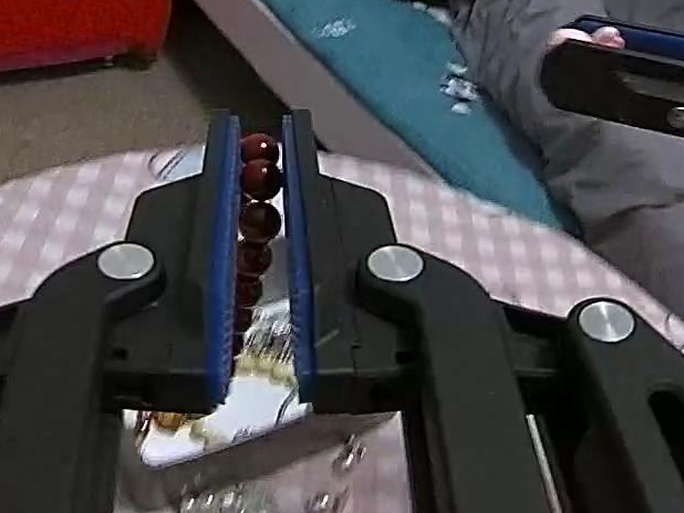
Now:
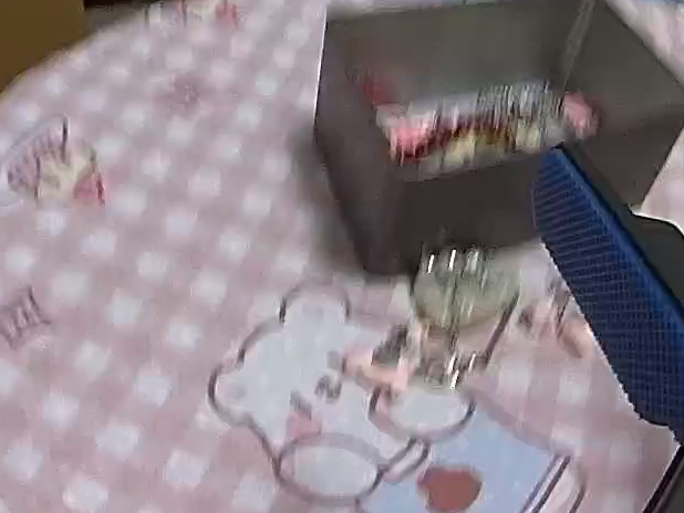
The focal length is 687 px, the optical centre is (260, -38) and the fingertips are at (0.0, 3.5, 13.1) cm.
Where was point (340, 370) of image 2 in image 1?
out of view
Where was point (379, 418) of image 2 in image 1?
out of view
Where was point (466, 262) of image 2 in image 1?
[223, 500]
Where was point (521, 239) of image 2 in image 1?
[276, 467]
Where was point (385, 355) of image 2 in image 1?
out of view
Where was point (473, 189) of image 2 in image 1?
[217, 456]
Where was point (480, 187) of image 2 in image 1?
[230, 448]
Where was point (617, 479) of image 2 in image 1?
out of view
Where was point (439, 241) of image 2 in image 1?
[197, 485]
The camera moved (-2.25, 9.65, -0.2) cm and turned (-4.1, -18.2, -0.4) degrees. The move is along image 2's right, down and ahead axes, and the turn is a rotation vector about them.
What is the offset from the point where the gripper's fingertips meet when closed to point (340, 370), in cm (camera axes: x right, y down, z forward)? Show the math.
Match in image 1: out of view, so can't triangulate
Depth by eye ≈ 20.7 cm
Right of the camera ≈ 2.8 cm
Down from the camera ≈ 14.3 cm
From the fingertips = (right, down, depth) − fingertips = (2.8, 14.3, 20.7) − (0.0, 3.5, 13.1) = (2.8, 10.8, 7.6) cm
Between the fingers? no
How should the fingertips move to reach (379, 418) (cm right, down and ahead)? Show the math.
Match in image 1: out of view, so can't triangulate
Depth by eye ≈ 19.0 cm
Right of the camera ≈ 4.0 cm
Down from the camera ≈ 15.3 cm
From the fingertips = (right, down, depth) − fingertips = (4.0, 15.3, 19.0) − (0.0, 3.5, 13.1) = (4.0, 11.8, 5.9) cm
Between the fingers? no
